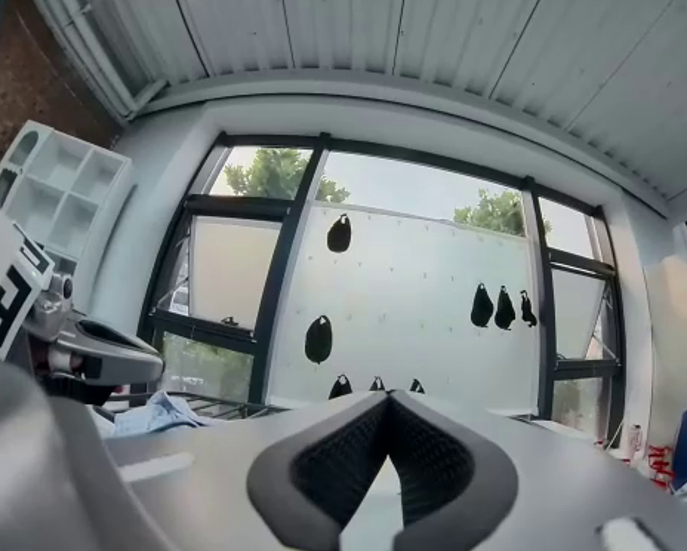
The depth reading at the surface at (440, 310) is 1.199 m.
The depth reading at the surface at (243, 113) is 1.479 m.
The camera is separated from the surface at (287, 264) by 1.283 m.
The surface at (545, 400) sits 0.875 m from the camera.
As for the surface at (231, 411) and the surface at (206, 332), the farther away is the surface at (206, 332).
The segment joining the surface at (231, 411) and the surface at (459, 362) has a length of 1.127 m.
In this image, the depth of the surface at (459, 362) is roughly 1.099 m.
